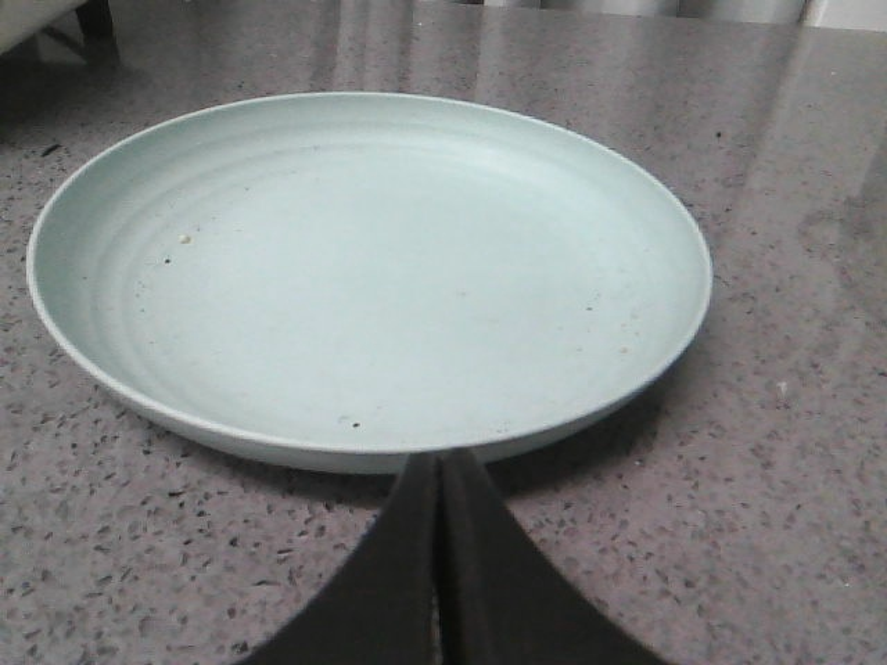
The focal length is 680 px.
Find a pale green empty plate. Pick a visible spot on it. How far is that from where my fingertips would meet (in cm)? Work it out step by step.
Where the fingertips would meet: pixel (452, 502), depth: about 11.7 cm
Pale green empty plate: pixel (359, 262), depth: about 23.7 cm
Ahead = object depth - fingertip depth = 23.7 - 11.7 = 12.0 cm
Right of the fingertips: about -3.2 cm
Down from the fingertips: about -5.1 cm
Straight-line distance = sqrt(ahead^2 + right^2 + down^2) = sqrt(12.0^2 + (-3.2)^2 + (-5.1)^2) = 13.4 cm
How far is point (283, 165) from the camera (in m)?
0.282
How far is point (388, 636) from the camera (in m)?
0.065
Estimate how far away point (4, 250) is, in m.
0.234
